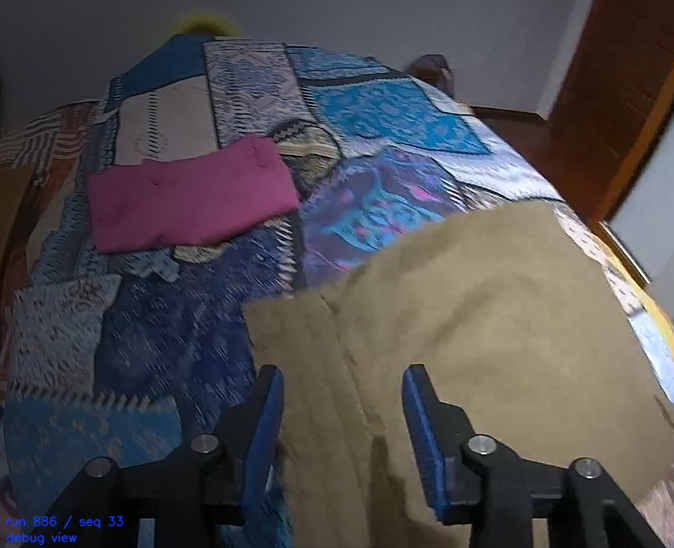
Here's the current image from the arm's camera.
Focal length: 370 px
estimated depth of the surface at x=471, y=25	1.477 m
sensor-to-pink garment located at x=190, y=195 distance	0.436 m
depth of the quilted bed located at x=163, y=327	0.296 m
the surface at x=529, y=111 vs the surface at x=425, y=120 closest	The surface at x=425, y=120
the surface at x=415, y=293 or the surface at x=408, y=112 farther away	The surface at x=408, y=112
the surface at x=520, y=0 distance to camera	1.390 m
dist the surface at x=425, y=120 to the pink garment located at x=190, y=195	0.392 m
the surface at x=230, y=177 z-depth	0.460 m
